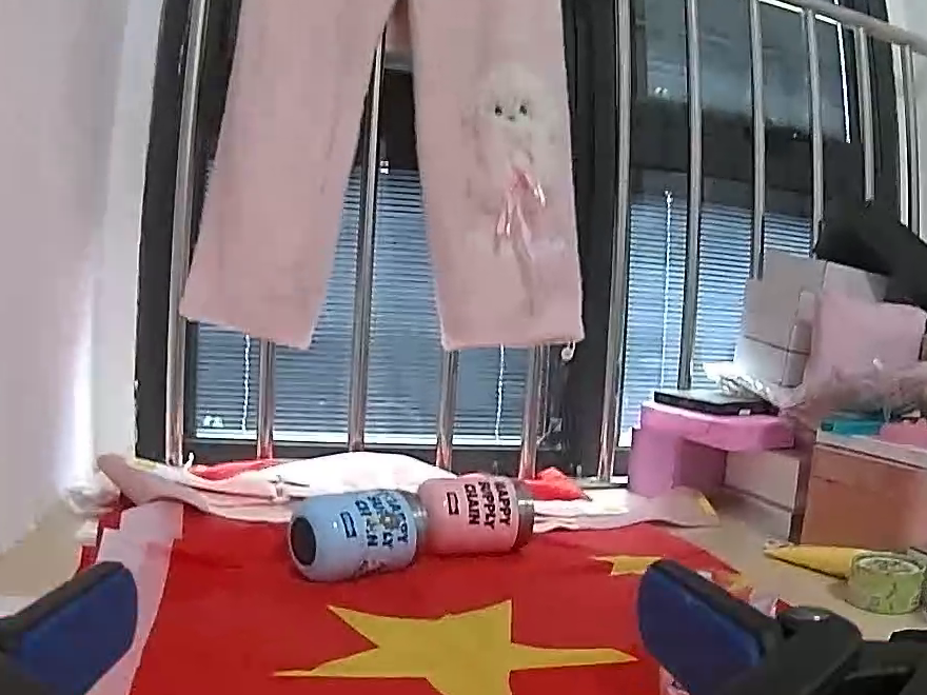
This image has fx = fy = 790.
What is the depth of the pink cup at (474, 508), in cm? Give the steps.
True span ≈ 8.3 cm
Opposite edges: (473, 474), (477, 554)
Span in the image = sqrt((477 - 473)^2 + (554 - 474)^2) = 80 px
Depth = focal length * true span / span in the image = 790 * 8.3 / 80 = 82.0 cm
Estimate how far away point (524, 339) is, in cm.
105.6
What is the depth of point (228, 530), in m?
0.803
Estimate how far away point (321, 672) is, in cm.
50.4
